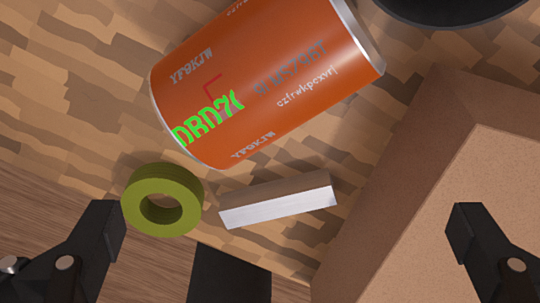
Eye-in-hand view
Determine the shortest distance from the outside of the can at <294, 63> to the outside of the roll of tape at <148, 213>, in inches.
2.1
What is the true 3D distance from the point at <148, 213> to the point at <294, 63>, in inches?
7.6
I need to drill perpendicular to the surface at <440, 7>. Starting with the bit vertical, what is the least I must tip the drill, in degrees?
88
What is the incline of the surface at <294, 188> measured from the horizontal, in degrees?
90
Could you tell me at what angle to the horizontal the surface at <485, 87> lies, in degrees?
90
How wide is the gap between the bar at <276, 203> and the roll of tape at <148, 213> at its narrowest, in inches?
0.5
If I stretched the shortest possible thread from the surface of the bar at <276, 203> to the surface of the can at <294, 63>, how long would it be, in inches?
2.2
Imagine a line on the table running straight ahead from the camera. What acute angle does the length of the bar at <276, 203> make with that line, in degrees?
72
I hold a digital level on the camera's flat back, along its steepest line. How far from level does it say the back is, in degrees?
35
